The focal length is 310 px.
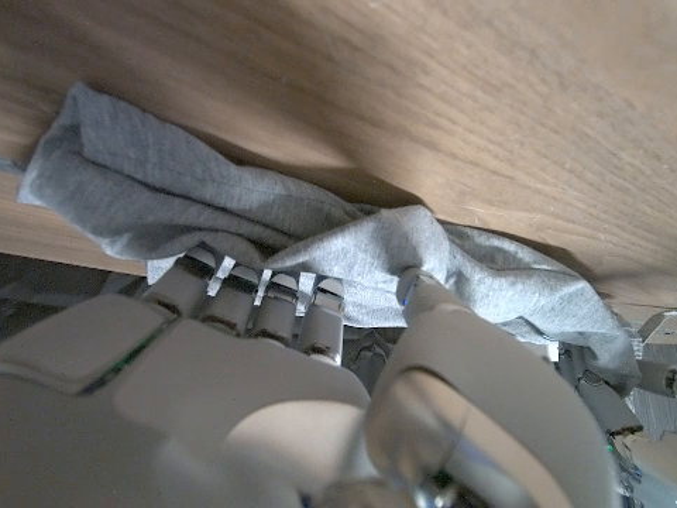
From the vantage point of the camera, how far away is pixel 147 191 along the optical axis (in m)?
0.102

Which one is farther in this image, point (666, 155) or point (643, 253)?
point (643, 253)

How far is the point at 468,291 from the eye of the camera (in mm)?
158

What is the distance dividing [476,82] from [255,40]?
0.195 ft

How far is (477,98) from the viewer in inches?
3.80

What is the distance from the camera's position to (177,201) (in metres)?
0.106

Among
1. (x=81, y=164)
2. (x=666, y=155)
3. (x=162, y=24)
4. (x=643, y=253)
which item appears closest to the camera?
(x=162, y=24)

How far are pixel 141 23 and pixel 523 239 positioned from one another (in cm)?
17.5

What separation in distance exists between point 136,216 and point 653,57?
0.151m

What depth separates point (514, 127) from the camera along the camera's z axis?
0.353 feet

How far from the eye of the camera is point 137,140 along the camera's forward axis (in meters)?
0.092

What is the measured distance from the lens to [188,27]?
7.3 centimetres

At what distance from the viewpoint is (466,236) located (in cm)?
15.5

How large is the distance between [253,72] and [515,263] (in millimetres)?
148

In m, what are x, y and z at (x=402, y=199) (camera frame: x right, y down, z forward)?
(0.026, -0.021, 0.135)

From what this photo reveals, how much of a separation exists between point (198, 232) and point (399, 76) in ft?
0.269

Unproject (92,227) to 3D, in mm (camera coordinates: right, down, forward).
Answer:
(-87, -9, 100)

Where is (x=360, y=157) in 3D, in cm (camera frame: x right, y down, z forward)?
(0.7, -3.4, 12.1)

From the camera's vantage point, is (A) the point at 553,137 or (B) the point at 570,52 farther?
(A) the point at 553,137

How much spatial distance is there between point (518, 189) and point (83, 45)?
0.521 feet

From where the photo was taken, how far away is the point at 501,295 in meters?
0.166

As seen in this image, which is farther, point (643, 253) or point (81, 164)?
point (643, 253)

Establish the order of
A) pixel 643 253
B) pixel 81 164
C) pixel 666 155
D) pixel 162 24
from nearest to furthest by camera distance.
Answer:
pixel 162 24 → pixel 81 164 → pixel 666 155 → pixel 643 253
